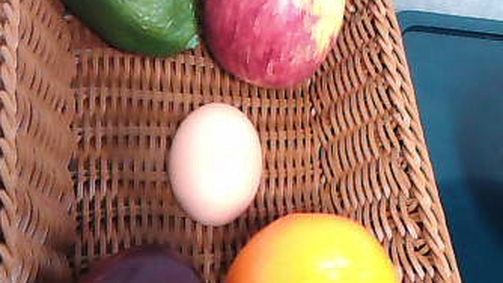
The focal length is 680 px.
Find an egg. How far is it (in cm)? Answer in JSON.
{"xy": [214, 161], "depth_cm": 31.1}
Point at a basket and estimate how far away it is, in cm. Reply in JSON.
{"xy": [80, 115], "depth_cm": 33.8}
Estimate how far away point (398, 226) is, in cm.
33.3
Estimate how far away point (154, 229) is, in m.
0.330
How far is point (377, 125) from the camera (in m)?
0.357
